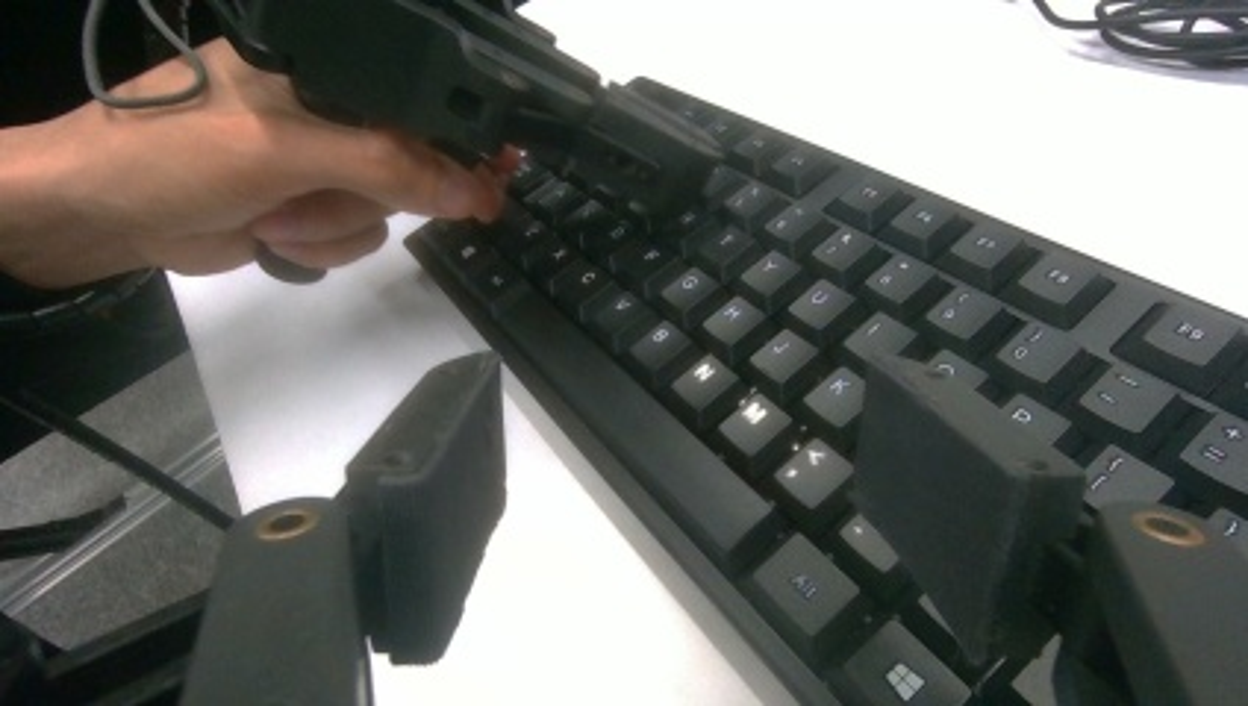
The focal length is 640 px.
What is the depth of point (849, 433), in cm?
15.0
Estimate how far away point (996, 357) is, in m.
0.149
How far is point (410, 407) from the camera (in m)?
0.082
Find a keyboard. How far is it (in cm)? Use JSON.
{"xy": [690, 330], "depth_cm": 18.7}
